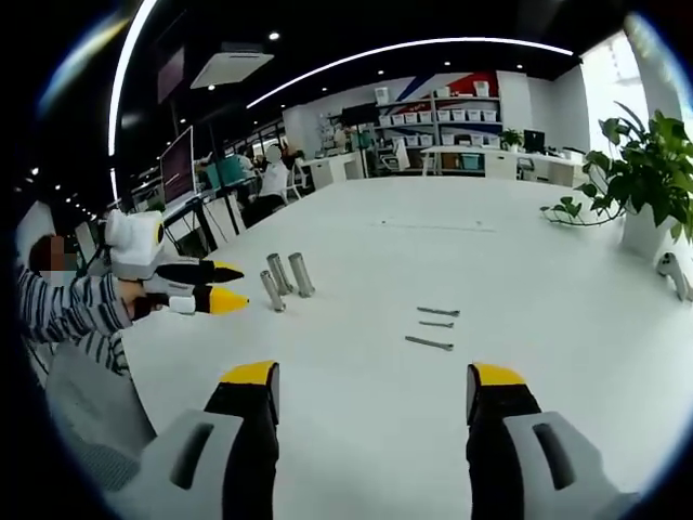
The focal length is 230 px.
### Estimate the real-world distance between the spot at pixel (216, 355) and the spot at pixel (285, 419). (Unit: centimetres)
14.5

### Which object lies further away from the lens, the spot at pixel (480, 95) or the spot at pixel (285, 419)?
spot at pixel (480, 95)

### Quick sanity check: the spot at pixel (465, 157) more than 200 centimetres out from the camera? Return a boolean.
True

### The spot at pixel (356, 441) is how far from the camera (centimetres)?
14.4

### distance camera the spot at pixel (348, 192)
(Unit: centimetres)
89.2

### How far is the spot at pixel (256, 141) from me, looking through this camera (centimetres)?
548.7

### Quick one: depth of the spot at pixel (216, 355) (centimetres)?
24.2

